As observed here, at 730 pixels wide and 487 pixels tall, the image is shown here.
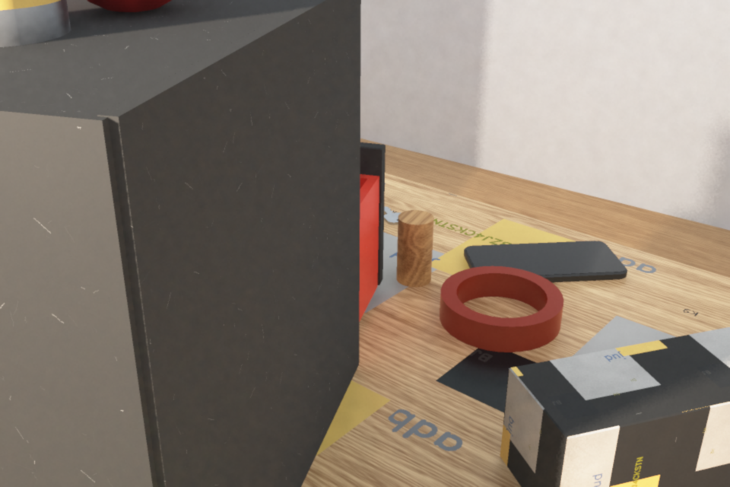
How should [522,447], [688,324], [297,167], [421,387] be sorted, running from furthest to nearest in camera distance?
[688,324]
[421,387]
[522,447]
[297,167]

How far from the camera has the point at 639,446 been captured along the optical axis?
1.555 ft

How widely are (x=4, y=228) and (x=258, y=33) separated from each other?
0.477 ft

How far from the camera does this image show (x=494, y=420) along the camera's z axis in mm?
579

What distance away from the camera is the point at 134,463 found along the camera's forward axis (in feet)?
1.043

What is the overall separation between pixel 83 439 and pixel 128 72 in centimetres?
14.2

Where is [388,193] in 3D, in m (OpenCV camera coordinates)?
(0.028, -0.058, 0.951)

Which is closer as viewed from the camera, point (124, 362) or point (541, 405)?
point (124, 362)

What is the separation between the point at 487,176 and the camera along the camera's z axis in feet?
11.813

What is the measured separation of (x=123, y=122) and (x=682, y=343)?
41.2cm

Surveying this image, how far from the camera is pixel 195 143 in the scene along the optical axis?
31.3 centimetres

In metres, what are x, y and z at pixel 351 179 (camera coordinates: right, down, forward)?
(-0.009, -0.043, 0.549)

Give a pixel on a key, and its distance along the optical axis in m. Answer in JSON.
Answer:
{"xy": [391, 216], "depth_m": 0.885}

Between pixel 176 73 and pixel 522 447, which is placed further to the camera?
pixel 522 447

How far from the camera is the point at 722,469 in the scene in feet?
1.664

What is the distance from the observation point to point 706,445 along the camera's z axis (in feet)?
1.615

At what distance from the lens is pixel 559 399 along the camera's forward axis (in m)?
0.483

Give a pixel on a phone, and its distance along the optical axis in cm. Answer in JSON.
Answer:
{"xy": [552, 259], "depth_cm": 78.5}

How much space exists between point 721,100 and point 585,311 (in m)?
2.572
